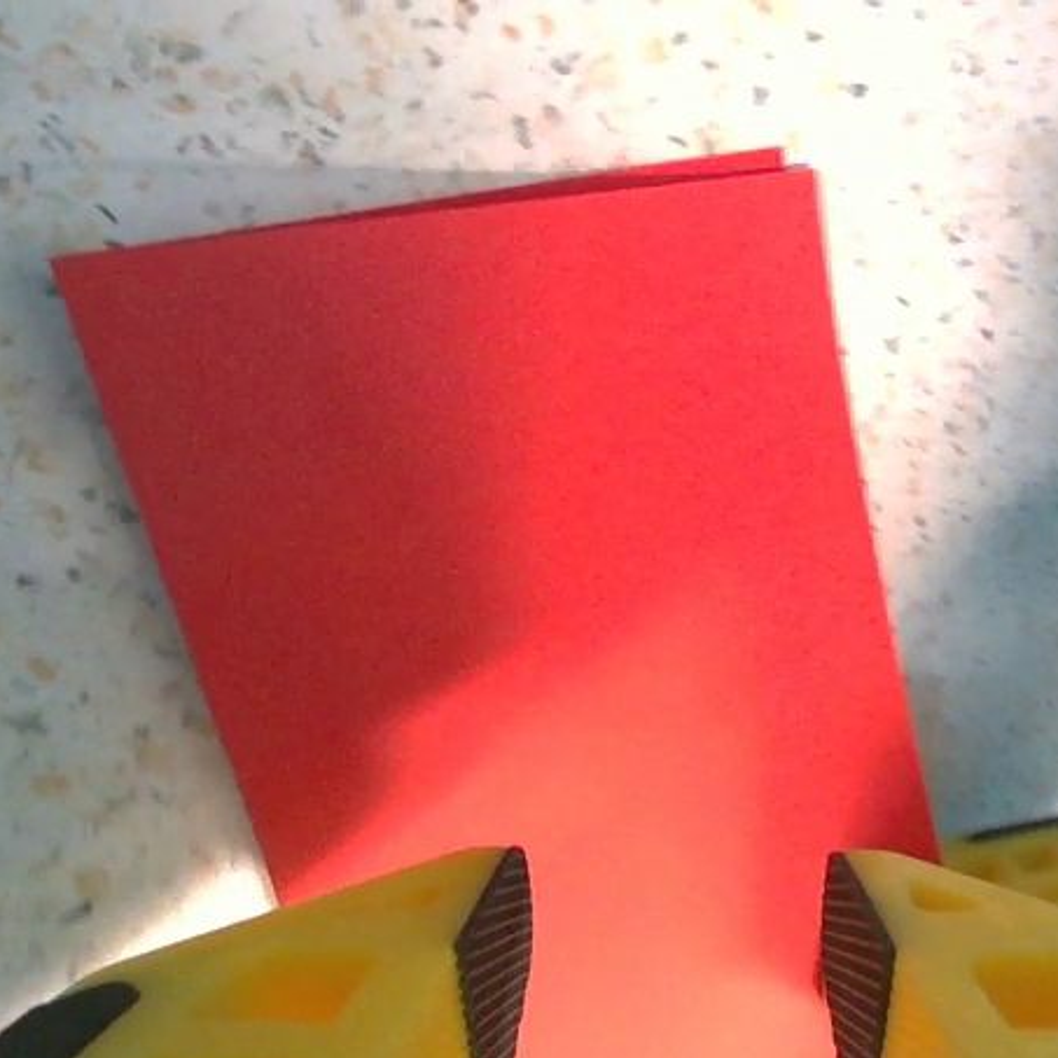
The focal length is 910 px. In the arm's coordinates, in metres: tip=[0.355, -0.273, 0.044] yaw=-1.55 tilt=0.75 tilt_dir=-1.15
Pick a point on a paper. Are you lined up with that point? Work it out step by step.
Paper: pixel (500, 468)
Spot straight below the gripper: (526, 794)
Error right in the image ≈ -0.002 m
Error up in the image ≈ 0.042 m
Image right, in the arm's axes = (cos(yaw), sin(yaw)) = (cos(-1.55), sin(-1.55)) = (0.021, -1.000)
Image up, in the arm's axes = (-sin(yaw), cos(yaw)) = (1.000, 0.021)
Move = error right × image right + error up × image up = -0.002 × (0.021, -1.000) + 0.042 × (1.000, 0.021) = (0.042, 0.003) m
Goal = tip + move = (0.355, -0.273) + (0.042, 0.003) = (0.397, -0.270) m
Distance to move = √(0.042² + 0.003²) = 0.042 m
Lined up (within 0.02 m)? 0.042 ≥ 0.02, so no
